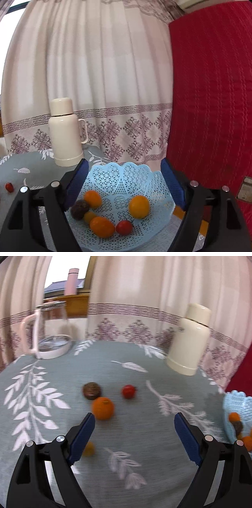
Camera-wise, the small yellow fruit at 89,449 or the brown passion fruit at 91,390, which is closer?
the small yellow fruit

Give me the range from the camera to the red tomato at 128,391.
approx. 24.0 centimetres

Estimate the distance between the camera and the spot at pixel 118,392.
approx. 25.8 centimetres

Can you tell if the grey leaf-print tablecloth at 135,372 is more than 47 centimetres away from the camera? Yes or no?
no

